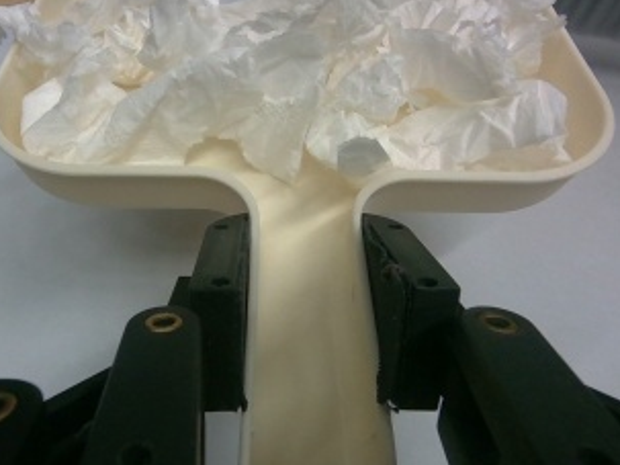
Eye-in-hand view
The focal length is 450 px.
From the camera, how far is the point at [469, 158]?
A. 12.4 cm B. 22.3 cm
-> A
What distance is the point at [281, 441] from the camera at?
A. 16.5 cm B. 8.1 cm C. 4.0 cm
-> B
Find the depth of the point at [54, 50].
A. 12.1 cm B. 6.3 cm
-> A
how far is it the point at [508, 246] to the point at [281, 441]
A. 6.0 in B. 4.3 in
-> A
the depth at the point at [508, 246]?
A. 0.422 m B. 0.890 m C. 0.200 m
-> C
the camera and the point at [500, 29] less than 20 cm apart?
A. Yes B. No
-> A
